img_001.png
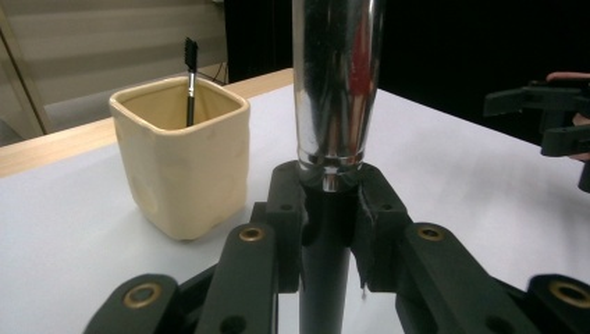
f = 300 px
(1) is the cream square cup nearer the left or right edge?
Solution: left
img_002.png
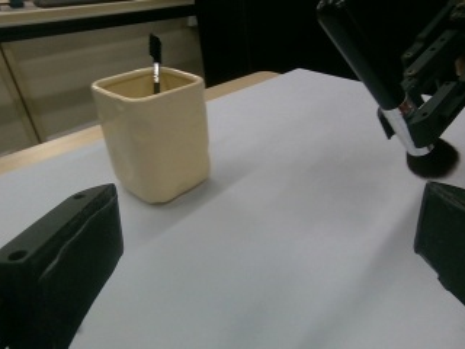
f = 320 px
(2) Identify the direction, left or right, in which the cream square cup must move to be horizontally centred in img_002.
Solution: right
